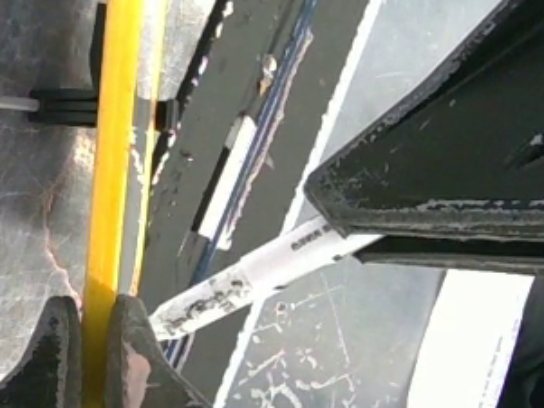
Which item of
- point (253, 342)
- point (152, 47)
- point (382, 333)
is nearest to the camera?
point (152, 47)

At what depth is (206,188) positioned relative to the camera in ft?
1.368

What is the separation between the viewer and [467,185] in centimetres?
14.6

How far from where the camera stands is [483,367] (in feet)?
2.506

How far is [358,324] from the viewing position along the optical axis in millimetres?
578

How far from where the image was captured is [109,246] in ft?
0.431

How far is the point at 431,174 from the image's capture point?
0.149 m

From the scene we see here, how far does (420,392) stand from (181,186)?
36.7 cm

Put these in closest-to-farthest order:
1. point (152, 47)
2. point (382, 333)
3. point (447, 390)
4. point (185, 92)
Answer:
1. point (152, 47)
2. point (185, 92)
3. point (382, 333)
4. point (447, 390)

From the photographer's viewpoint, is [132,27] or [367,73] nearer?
[132,27]

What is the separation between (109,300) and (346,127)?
394 mm

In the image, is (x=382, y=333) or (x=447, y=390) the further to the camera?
(x=447, y=390)

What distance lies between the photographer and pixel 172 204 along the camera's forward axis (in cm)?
39.5

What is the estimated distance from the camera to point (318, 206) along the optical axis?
157mm

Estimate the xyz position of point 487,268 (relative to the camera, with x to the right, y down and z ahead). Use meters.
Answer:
(0.040, 0.012, 0.160)

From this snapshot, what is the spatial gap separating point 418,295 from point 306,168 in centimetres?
21.0

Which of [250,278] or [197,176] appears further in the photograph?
[197,176]

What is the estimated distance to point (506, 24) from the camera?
151 mm

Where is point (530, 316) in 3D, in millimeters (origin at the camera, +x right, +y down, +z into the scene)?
(295, 133, 996)

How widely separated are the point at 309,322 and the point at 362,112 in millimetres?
140

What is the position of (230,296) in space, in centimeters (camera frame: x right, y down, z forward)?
(-0.9, 1.9, 16.3)

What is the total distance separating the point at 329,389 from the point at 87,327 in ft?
1.492

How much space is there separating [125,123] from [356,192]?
1.88 inches
